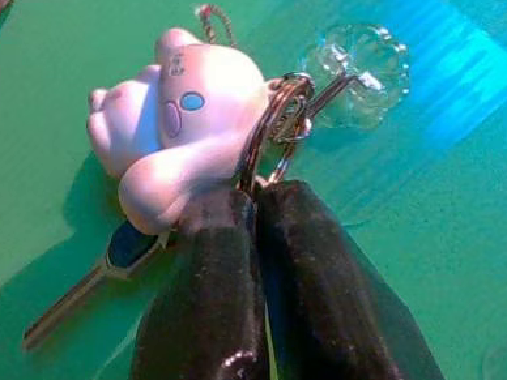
How far does the white figurine charm seen at column 171, row 129 lie from the point of view of this shot? In inches, please. Tell me briefly. Estimated at 4.1 inches.
I'm about to grab the white figurine charm seen at column 171, row 129. How wide is it? In inches, please. Tell me briefly. Probably around 1.5 inches.
